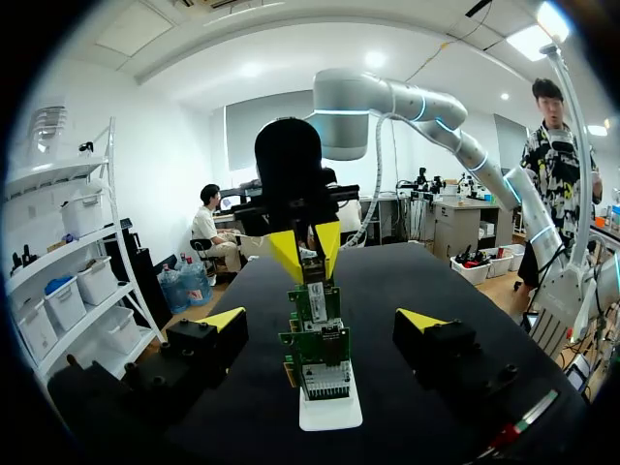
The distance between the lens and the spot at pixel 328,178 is 0.2 meters.
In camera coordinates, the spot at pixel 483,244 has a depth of 1.8 meters.
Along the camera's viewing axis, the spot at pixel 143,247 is 1.6 meters out.
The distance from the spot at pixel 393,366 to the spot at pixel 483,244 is 2.4 meters.
